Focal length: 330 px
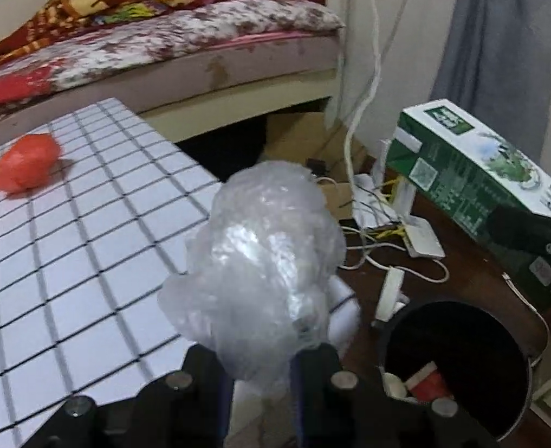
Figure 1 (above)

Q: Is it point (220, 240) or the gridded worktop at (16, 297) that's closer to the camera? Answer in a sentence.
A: From the camera's viewpoint, the closer of point (220, 240) and the gridded worktop at (16, 297) is point (220, 240).
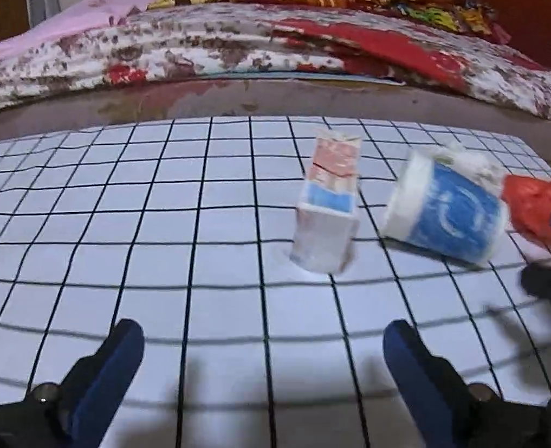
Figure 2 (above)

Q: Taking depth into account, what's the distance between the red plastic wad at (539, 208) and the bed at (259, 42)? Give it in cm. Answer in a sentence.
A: Taking depth into account, the red plastic wad at (539, 208) and the bed at (259, 42) are 38.3 centimetres apart.
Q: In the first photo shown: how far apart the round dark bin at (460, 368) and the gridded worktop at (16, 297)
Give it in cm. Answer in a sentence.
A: The actual distance between the round dark bin at (460, 368) and the gridded worktop at (16, 297) is close to 61.3 centimetres.
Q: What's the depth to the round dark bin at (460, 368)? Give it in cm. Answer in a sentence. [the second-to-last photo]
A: Seen from the camera, the round dark bin at (460, 368) lies at a depth of 46.8 centimetres.
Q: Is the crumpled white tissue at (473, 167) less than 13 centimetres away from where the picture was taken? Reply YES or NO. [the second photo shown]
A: NO
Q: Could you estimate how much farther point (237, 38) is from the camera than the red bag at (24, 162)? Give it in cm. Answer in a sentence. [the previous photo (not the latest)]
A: Relative to the camera, point (237, 38) is deeper than the red bag at (24, 162) by 44.6 centimetres.
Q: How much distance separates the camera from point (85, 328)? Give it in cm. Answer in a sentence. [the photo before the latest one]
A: Point (85, 328) is at a depth of 17.0 centimetres.
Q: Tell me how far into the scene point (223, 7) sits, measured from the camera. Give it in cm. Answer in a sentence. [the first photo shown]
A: The depth of point (223, 7) is 69.4 centimetres.
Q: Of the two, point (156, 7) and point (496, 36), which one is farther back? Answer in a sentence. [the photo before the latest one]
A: Checking point (156, 7) against point (496, 36), the farther from the camera turns out to be point (156, 7).
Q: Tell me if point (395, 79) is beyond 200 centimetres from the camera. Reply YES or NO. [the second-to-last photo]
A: NO
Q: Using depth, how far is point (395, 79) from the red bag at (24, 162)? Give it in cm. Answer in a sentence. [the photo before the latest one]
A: The 3D distance between point (395, 79) and the red bag at (24, 162) comes to 92.5 centimetres.
